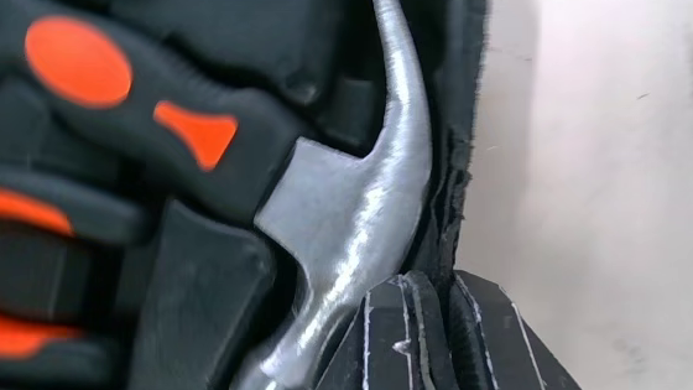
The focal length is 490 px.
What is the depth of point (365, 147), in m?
0.11
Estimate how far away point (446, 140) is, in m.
0.10
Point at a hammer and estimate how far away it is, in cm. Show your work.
Position in the image: (347, 228)
Edges: (279, 180), (409, 245)
Span in pixels = √((409 - 279)² + (245 - 180)²) = 145 px
True span ≈ 3.3 cm
Distance from the camera = focal length · true span / span in pixels = 490 · 3.3 / 145 = 11.2 cm
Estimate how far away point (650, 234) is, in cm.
11.9
